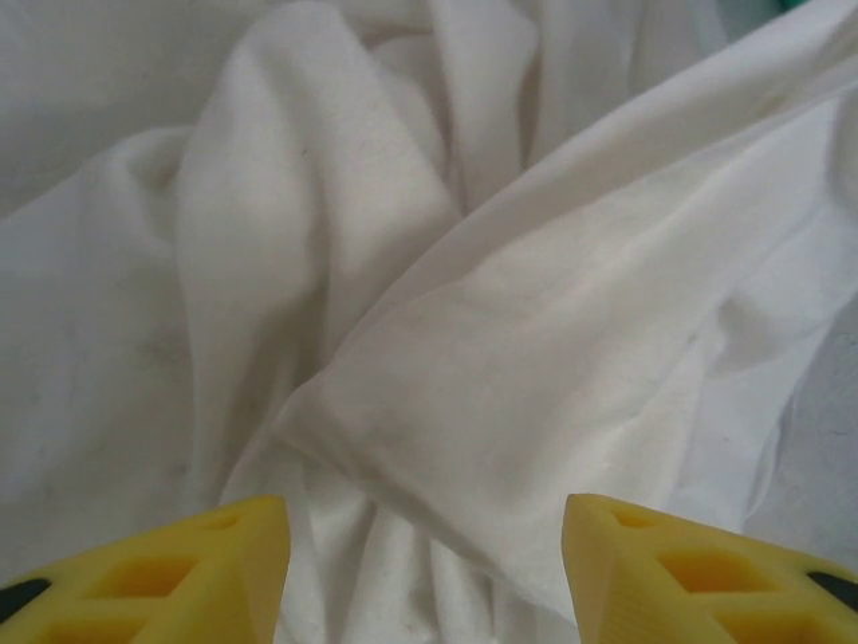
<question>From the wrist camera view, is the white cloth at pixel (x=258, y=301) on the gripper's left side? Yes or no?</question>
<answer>Yes.</answer>
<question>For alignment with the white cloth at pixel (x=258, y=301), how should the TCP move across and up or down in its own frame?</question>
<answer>Left by 3.2 cm, up by 3.2 cm.</answer>
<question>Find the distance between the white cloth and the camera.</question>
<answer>About 10.0 cm.</answer>
